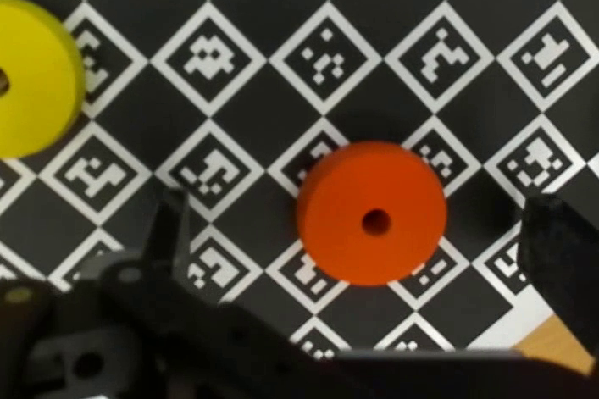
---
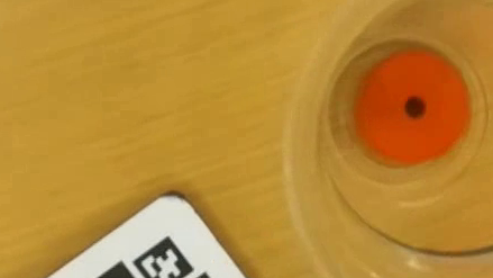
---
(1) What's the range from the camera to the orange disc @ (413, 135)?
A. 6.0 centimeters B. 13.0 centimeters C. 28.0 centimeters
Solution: C.
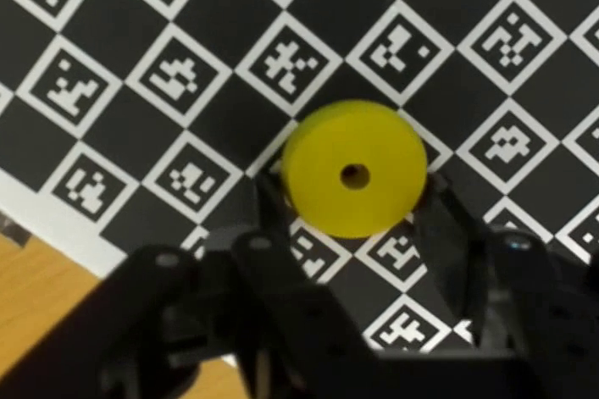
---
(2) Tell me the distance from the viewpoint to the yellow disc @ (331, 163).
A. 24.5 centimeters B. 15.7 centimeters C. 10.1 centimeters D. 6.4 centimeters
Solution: B.
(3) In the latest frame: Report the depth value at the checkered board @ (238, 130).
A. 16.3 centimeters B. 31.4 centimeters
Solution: A.
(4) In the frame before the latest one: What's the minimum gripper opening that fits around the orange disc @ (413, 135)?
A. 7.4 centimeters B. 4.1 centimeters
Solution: B.
